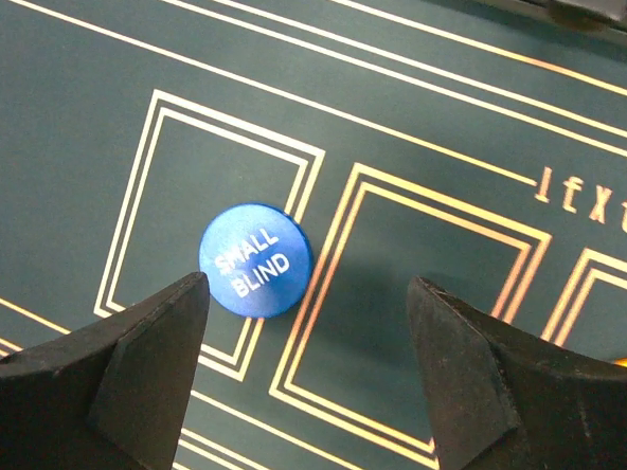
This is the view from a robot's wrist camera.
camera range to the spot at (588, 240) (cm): 15.2
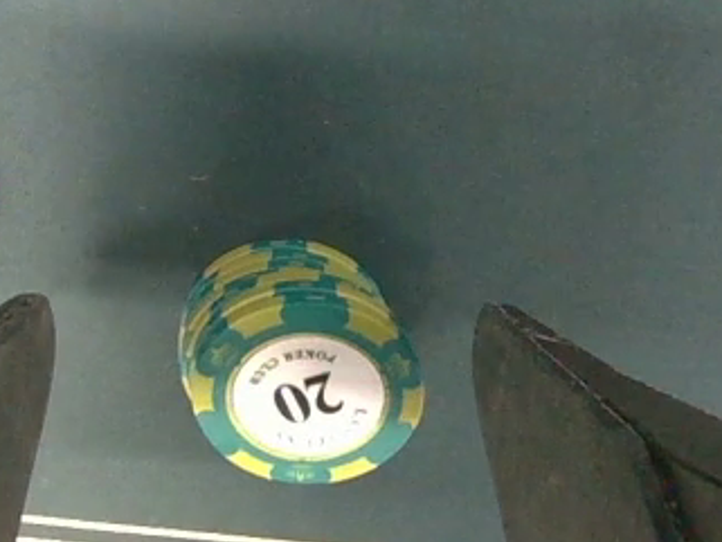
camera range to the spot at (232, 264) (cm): 15.9
